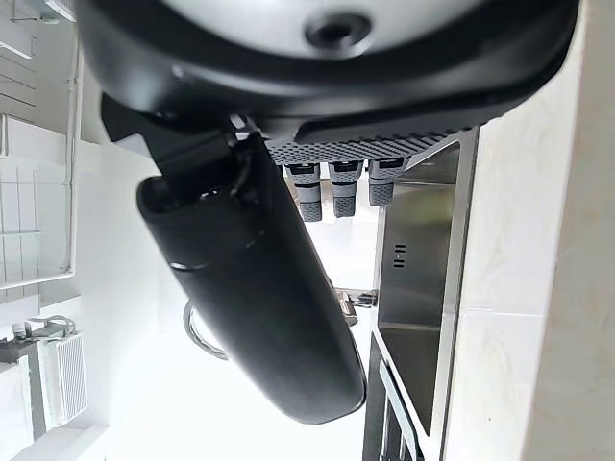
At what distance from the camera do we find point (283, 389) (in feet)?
0.256

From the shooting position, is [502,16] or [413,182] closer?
[502,16]

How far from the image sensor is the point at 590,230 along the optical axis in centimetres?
15.4

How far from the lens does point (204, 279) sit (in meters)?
0.060

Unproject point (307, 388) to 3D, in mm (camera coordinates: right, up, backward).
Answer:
(0, -40, -78)

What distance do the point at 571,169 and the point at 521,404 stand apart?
13.6cm

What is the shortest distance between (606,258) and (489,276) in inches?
2.68

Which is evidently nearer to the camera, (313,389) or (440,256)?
(313,389)

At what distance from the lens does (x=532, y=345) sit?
16.5 cm

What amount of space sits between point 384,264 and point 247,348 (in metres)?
0.507

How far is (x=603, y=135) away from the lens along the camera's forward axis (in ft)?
0.492

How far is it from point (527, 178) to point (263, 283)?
19.6 centimetres

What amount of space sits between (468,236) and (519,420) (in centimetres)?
13.7

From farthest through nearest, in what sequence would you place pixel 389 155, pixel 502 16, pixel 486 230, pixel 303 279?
1. pixel 486 230
2. pixel 389 155
3. pixel 303 279
4. pixel 502 16

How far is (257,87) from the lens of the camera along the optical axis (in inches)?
1.86

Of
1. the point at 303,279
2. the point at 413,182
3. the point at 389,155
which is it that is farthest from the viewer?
the point at 413,182

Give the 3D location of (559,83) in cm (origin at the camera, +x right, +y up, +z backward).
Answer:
(14.0, 8.7, -15.9)

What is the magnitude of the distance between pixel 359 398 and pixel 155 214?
0.077m

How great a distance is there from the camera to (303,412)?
84 mm

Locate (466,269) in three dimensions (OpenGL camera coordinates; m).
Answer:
(0.138, -0.025, -0.251)

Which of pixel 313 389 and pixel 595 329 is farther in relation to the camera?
pixel 595 329

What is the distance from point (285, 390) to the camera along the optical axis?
0.257 ft

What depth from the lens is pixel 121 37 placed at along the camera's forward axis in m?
0.041
